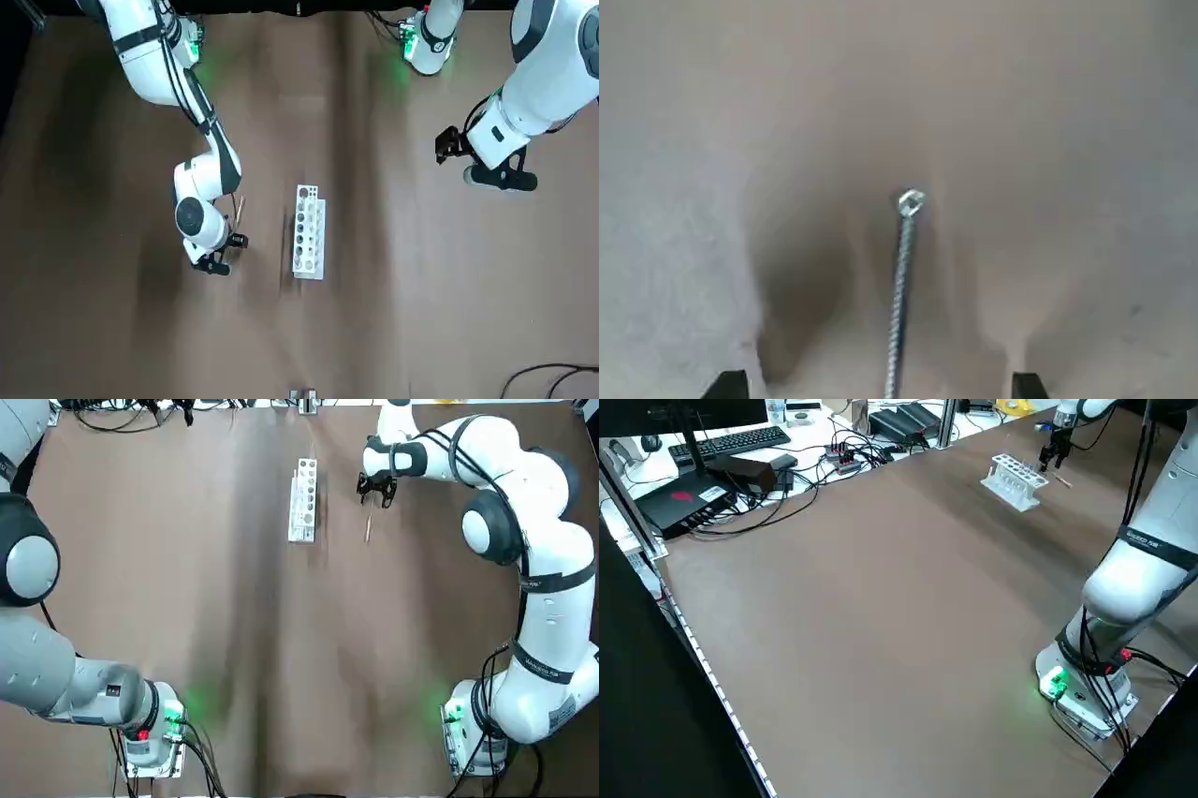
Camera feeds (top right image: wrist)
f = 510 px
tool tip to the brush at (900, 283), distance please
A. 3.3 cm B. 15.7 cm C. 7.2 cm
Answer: A
